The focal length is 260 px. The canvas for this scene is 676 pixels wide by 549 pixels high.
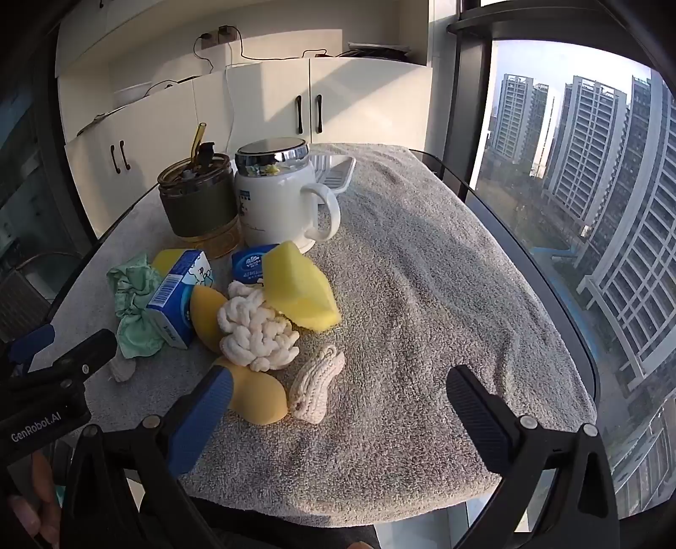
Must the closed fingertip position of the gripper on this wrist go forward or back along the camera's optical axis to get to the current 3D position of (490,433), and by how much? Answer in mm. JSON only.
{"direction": "back", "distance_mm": 63}

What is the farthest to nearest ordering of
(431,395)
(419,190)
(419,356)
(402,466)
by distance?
(419,190)
(419,356)
(431,395)
(402,466)

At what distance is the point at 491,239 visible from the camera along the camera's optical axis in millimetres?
319

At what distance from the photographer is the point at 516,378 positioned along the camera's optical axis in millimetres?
176

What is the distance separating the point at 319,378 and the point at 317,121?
793 millimetres

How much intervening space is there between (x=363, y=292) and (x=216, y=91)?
820mm

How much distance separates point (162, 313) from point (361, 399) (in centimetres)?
16.0

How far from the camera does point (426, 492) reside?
0.404 feet

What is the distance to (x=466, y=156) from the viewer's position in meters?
0.701

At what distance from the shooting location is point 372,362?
19.3cm

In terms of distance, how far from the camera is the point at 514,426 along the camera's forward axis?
2.37 inches

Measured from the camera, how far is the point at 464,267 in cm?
27.6

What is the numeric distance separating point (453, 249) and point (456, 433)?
8.75 inches

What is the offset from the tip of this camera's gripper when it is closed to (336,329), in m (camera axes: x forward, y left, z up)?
(0.087, 0.003, 0.006)

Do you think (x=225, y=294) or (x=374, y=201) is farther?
(x=374, y=201)

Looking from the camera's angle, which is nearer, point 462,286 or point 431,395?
point 431,395

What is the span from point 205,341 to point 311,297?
0.317 ft

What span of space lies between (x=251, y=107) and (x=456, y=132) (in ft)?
2.158

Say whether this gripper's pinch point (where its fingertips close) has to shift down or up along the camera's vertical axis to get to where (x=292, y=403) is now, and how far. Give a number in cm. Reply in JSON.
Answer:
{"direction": "down", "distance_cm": 3.3}

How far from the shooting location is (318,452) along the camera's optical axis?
5.75 inches

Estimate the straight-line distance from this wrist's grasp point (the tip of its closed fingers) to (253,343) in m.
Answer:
0.056

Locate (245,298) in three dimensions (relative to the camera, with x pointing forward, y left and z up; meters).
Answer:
(0.163, 0.062, -0.003)

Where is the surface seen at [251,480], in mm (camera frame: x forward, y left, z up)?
(129, 57, -122)

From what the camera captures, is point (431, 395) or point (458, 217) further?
point (458, 217)

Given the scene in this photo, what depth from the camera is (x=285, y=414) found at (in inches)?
5.94

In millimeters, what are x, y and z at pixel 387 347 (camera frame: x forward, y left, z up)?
(204, -39, -44)

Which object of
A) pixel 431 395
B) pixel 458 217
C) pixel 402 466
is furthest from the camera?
pixel 458 217
